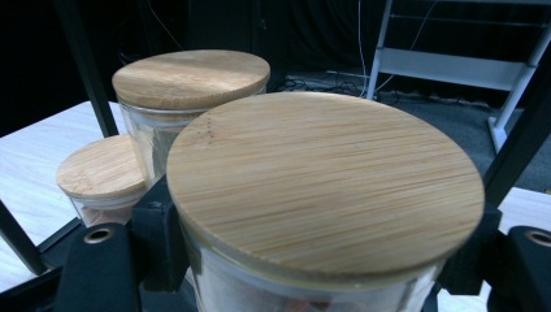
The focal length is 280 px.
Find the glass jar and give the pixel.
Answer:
[325,195]

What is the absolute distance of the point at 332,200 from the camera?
66 millimetres

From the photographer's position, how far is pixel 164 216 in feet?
0.243

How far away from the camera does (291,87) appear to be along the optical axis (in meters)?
2.065

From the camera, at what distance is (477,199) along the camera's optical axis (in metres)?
0.067

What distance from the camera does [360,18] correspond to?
1.736 metres

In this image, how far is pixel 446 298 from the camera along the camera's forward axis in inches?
8.40

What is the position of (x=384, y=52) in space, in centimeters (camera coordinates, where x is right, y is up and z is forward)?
(64.6, 61.1, 166.8)

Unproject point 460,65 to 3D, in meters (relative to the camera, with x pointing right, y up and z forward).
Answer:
(1.040, 0.505, 1.571)

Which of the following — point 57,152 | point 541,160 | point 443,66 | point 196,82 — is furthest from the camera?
point 443,66

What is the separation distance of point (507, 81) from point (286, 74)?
1349mm

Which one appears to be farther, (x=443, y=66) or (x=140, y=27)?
(x=443, y=66)

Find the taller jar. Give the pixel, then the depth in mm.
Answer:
(187, 83), 110 mm

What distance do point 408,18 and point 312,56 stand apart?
68.0 centimetres

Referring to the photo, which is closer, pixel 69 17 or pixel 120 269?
pixel 120 269

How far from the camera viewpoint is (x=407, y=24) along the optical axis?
161.9 cm

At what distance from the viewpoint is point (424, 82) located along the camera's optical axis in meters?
1.909

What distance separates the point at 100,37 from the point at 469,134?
6.567 ft

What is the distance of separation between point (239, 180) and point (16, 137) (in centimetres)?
48.7
